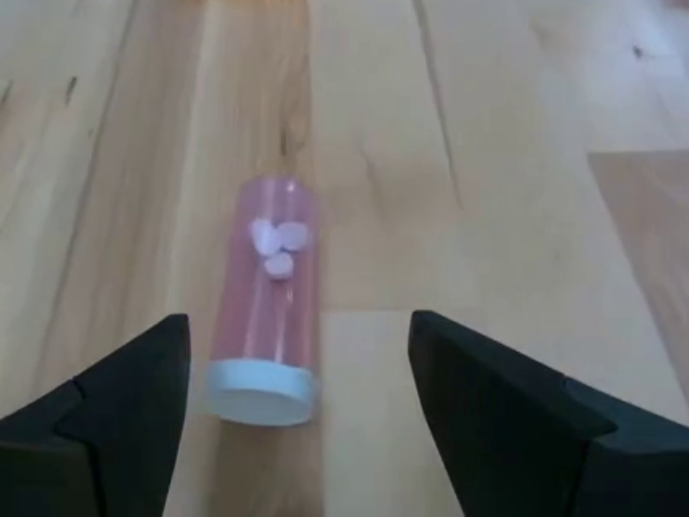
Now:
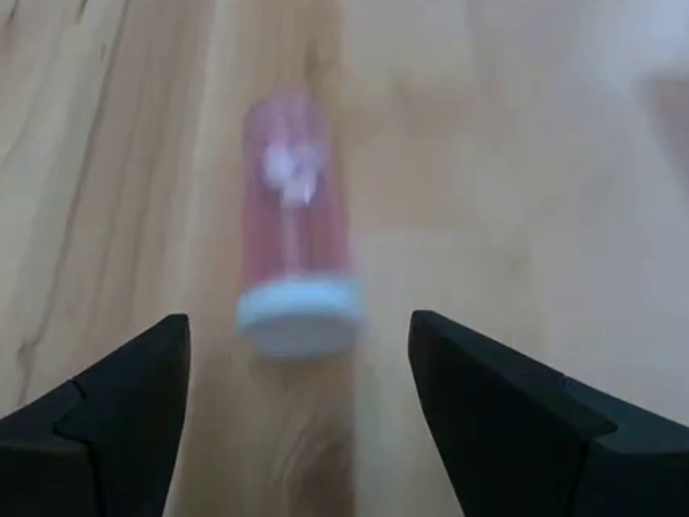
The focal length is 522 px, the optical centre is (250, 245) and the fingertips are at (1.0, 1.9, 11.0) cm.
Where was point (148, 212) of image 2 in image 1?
[130, 292]
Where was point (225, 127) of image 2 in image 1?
[203, 205]
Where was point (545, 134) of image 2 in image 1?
[507, 213]
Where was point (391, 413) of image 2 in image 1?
[352, 489]
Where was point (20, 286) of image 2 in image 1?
[6, 368]
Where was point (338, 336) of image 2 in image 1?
[303, 418]
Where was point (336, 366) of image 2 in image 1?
[302, 445]
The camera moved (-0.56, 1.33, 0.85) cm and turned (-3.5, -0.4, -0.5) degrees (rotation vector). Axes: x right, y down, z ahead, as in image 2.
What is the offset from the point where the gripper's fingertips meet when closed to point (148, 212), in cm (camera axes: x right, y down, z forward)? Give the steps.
In image 1: (130, 292)
Lens distortion: small
With the camera's turn undone = (130, 292) rotated by (3.5, 0.4, 0.5) degrees = (134, 259)
Parallax in y = 259 - 212 = 47 px
Pixels from centre = 259 - 245 = 14 px
Depth = (focal length * move down - pixels from centre * move ahead) / parallax = (522 * 1.33 - 14 * 0.85) / 47 = (694.26 - 11.9) / 47 = 682.36 / 47 = 14.5 cm
Right of the camera = (x - centre x) * depth / focal length = (148 - 250) * 14.5 / 522 = -2.8 cm
Down from the camera = (y - centre y) * depth / focal length = (212 - 245) * 14.5 / 522 = -0.9 cm
From the fingertips = (right, down, depth) - fingertips = (-2.8, -0.9, 14.5) - (1.0, 1.9, 11.0) = (-3.8, -2.8, 3.5) cm
Would the fingertips close on that exact spot? no
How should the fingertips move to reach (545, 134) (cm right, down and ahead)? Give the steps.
In image 1: (507, 213)
Lens distortion: small
With the camera's turn undone = (507, 213) rotated by (3.5, 0.4, 0.5) degrees = (513, 183)
Parallax in y = 183 - 134 = 49 px
Pixels from centre = 183 - 245 = -62 px
Depth = (focal length * move down - pixels from centre * move ahead) / parallax = (522 * 1.33 - (-62) * 0.85) / 49 = (694.26 - (-52.7)) / 49 = 746.96 / 49 = 15.2 cm
Right of the camera = (x - centre x) * depth / focal length = (545 - 250) * 15.2 / 522 = 8.6 cm
Down from the camera = (y - centre y) * depth / focal length = (134 - 245) * 15.2 / 522 = -3.2 cm
From the fingertips = (right, down, depth) - fingertips = (8.6, -3.2, 15.2) - (1.0, 1.9, 11.0) = (7.6, -5.1, 4.2) cm
Would the fingertips close on that exact spot? no
